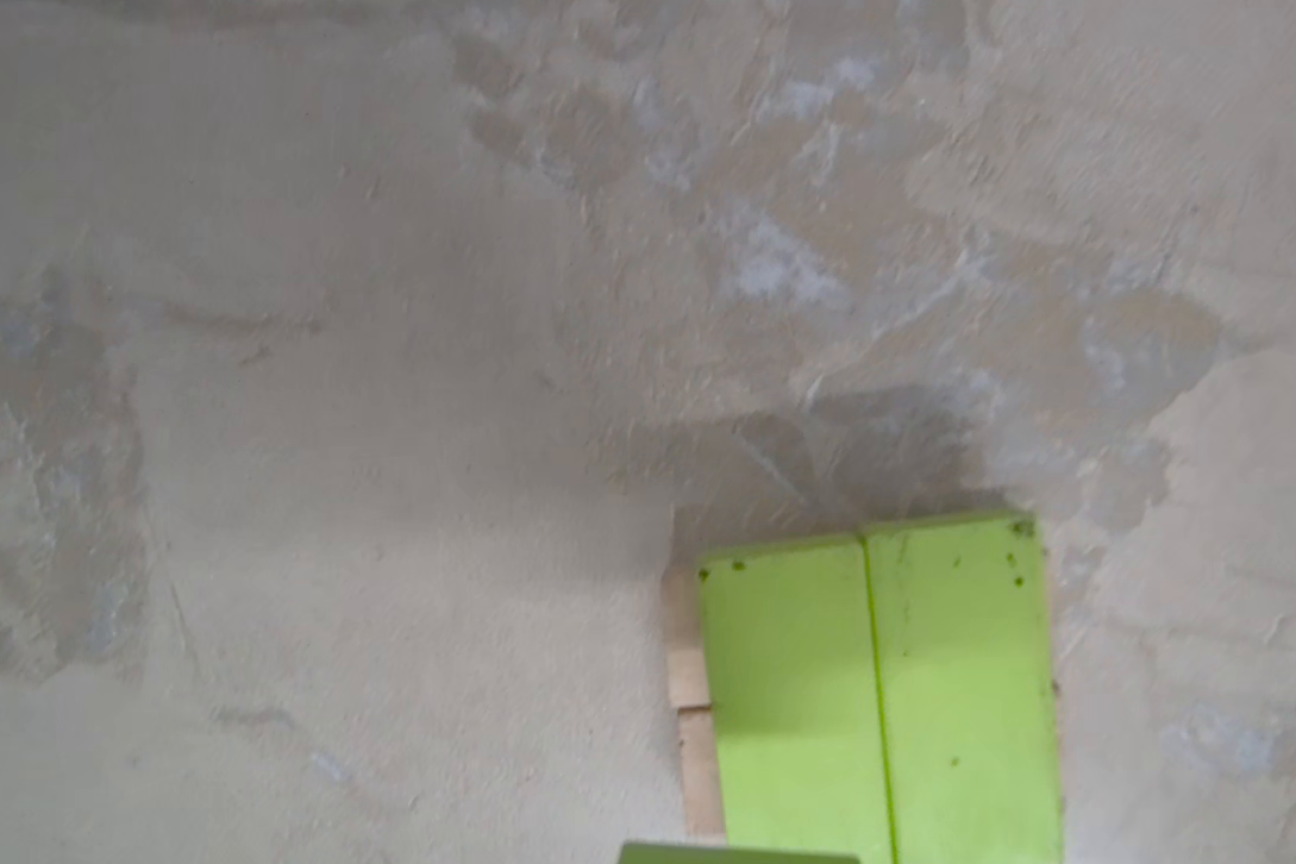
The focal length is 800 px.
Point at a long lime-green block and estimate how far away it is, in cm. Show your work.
Location: (783, 599)
Edges: (714, 727), (880, 710)
Apparent size = sqrt((880 - 714)^2 + (727 - 710)^2) = 167 px
Actual size ≈ 2.9 cm
Depth = focal length * actual size / apparent size = 800 * 2.9 / 167 = 13.9 cm
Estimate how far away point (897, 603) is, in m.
0.139
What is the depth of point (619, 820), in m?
0.175
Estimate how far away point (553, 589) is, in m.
0.171
